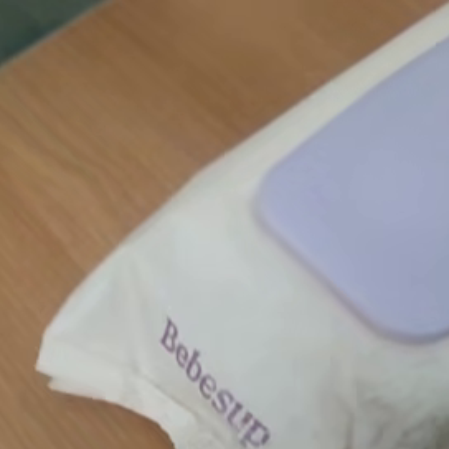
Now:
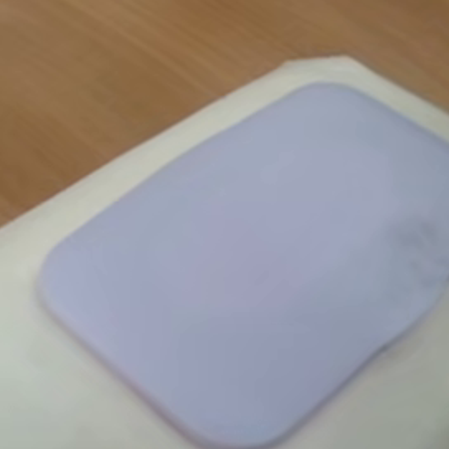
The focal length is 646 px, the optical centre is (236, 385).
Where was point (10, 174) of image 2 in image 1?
[230, 104]
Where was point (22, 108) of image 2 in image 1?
[240, 41]
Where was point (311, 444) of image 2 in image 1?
out of view
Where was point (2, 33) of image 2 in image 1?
out of view
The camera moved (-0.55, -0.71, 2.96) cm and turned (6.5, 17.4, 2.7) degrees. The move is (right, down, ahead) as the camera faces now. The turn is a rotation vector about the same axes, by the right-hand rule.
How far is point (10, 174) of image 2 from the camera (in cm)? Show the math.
Same point in image 1: (230, 104)
Lens distortion: small
Corrected for the turn = (230, 104) rotated by (-6.5, -17.4, -2.7) degrees = (19, 181)
Parallax in x = 19 − 10 = 9 px, too small to triangulate
Depth by eye ≈ 24.7 cm
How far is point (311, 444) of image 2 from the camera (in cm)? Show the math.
Same point in image 1: out of view, so can't triangulate
Depth by eye ≈ 12.9 cm
